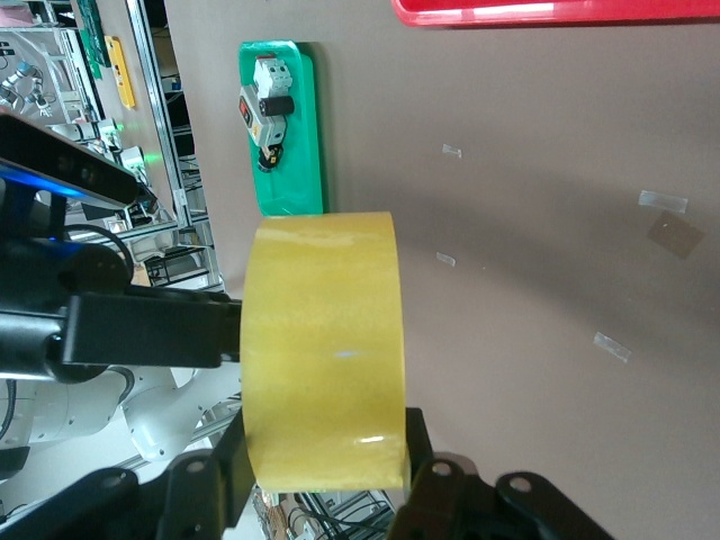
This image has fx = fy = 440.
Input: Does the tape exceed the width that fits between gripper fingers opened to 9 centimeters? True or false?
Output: False
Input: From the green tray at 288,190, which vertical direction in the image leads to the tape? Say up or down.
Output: Down
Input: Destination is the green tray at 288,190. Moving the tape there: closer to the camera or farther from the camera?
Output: Farther
